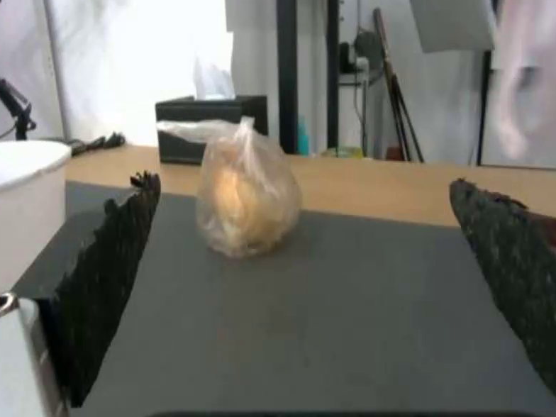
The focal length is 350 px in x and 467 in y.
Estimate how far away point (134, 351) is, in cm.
27.0
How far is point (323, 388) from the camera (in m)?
0.232
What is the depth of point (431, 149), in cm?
272.4
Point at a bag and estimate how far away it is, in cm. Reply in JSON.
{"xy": [245, 196], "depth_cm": 33.8}
